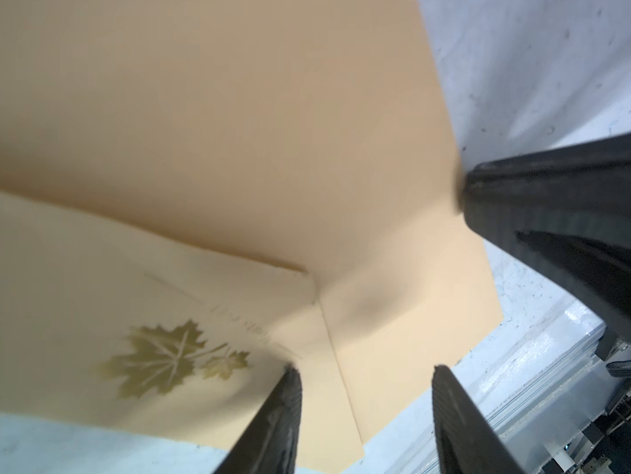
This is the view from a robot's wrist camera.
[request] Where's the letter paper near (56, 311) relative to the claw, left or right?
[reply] Left
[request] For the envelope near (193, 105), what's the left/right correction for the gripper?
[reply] 2.6 cm left
